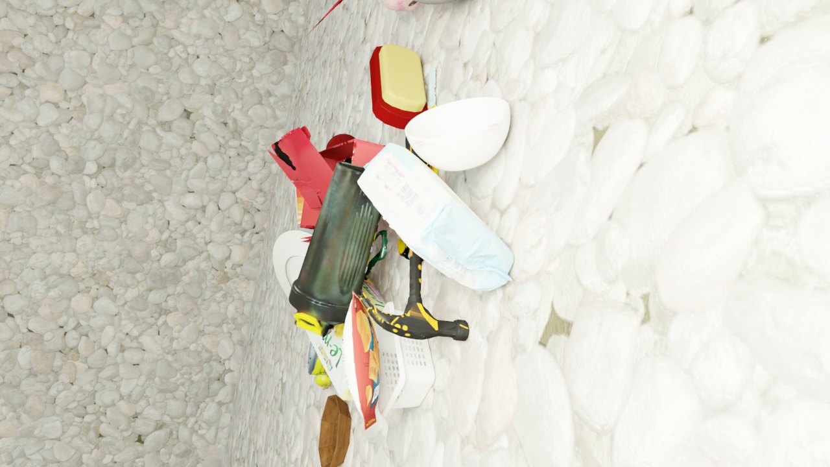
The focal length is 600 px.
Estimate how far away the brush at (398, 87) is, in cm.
92.4
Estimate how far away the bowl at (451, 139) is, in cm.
64.6
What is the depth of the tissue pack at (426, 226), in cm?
61.1
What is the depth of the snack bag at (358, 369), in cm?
68.5
